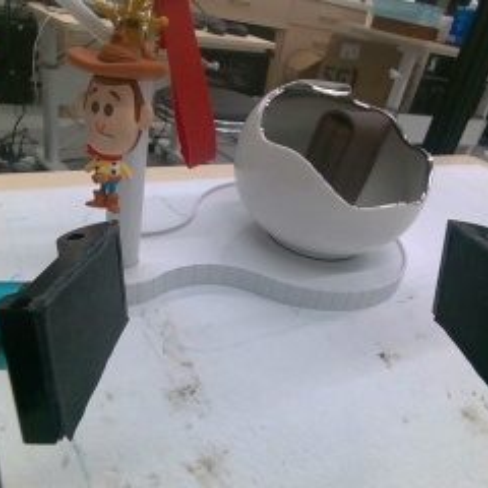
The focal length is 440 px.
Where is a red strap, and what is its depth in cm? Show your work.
Location: (192, 104)
Endpoints: (171, 84), (203, 78)
Span in the image = √((203 − 171)² + (84 − 78)²) = 33 px
Actual span ≈ 1.7 cm
Depth = focal length × actual span ÷ span in the image = 440 × 1.7 ÷ 33 = 22.7 cm
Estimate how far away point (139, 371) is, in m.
0.215
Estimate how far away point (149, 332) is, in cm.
23.8
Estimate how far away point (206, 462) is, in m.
0.181
